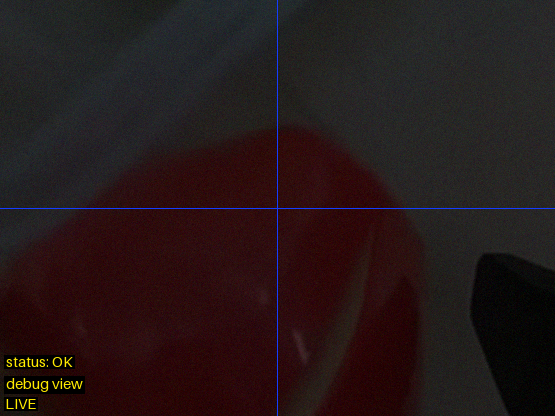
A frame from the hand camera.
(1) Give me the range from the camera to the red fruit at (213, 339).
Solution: 8.8 cm
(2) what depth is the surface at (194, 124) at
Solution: 13.9 cm
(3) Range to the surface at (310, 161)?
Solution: 10.0 cm
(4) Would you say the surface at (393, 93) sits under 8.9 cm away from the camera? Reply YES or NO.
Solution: NO
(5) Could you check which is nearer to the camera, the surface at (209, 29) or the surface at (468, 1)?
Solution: the surface at (209, 29)
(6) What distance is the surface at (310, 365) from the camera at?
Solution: 9.0 cm
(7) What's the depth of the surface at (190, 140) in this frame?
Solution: 13.9 cm
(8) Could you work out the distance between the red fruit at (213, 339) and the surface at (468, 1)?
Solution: 8.4 cm
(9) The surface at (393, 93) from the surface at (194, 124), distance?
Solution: 3.6 cm
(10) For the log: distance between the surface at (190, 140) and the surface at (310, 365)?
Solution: 6.1 cm
